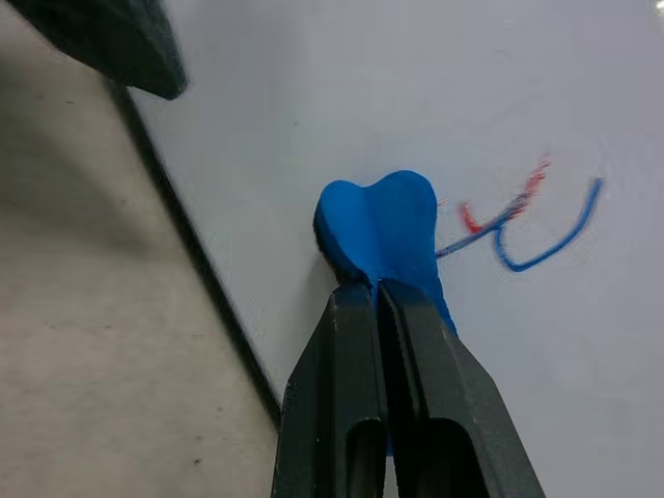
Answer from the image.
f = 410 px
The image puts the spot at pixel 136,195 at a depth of 14.7 cm.
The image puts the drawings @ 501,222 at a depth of 11.8 cm.
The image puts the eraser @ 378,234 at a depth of 11.5 cm.
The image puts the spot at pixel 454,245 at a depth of 12.2 cm.
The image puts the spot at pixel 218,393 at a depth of 12.8 cm.
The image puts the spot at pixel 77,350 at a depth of 11.1 cm.
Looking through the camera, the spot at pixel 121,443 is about 10.7 cm away.
